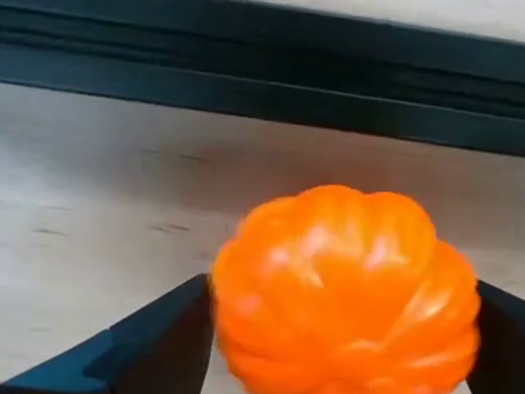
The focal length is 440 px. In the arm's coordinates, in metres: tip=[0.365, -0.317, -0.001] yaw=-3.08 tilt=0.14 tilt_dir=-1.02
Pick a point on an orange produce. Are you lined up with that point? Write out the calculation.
Orange produce: at (342, 308)
Going straight down, the gripper lands at: (336, 292)
Error right in the image: about 0.001 m
Error up in the image: about 0.010 m (measured parallel to the ground, though from here the point appears below the landing spot)
Image right, in the arm's axes = (cos(yaw), sin(yaw)) = (cos(-3.08), sin(-3.08)) = (-0.998, -0.062)
Image up, in the arm's axes = (-sin(yaw), cos(yaw)) = (0.062, -0.998)
Move = error right * image right + error up * image up = 0.001 * (-0.998, -0.062) + 0.010 * (0.062, -0.998) = (0.000, -0.010) m
Goal = tip + move = (0.365, -0.317) + (0.000, -0.010) = (0.365, -0.327) m
Distance to move = sqrt(0.000^2 + (-0.010)^2) = 0.010 m
Lined up (within 0.02 m)? 0.010 < 0.02, so yes
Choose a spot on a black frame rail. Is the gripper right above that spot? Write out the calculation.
Black frame rail: at (300, 67)
Going straight down, the gripper lands at: (336, 292)
Error right in the image: about -0.009 m
Error up in the image: about 0.054 m
Image right, in the arm's axes = (cos(yaw), sin(yaw)) = (cos(-3.08), sin(-3.08)) = (-0.998, -0.062)
Image up, in the arm's axes = (-sin(yaw), cos(yaw)) = (0.062, -0.998)
Move = error right * image right + error up * image up = -0.009 * (-0.998, -0.062) + 0.054 * (0.062, -0.998) = (0.012, -0.053) m
Goal = tip + move = (0.365, -0.317) + (0.012, -0.053) = (0.377, -0.370) m
Distance to move = sqrt(0.012^2 + (-0.053)^2) = 0.054 m
Lined up (within 0.02 m)? 0.054 >= 0.02, so no
